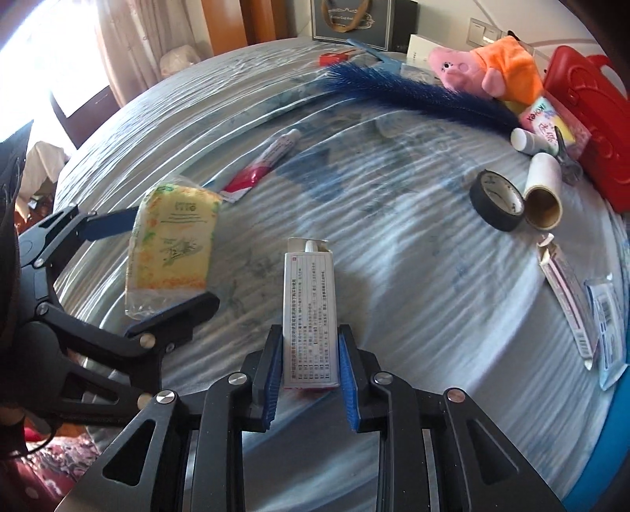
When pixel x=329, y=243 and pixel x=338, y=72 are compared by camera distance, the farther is pixel x=338, y=72.
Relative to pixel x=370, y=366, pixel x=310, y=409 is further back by two centimetres.
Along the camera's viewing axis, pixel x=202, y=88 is thirty-three centimetres out.
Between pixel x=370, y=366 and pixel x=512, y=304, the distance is twelve centimetres.
